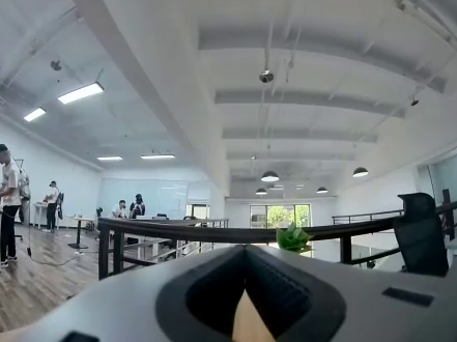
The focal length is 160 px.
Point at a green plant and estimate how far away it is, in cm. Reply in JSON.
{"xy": [293, 236], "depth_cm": 51.8}
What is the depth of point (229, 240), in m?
0.840
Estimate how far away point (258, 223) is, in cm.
641.1
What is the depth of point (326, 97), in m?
3.329
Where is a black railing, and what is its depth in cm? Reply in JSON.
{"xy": [168, 234], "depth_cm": 82.3}
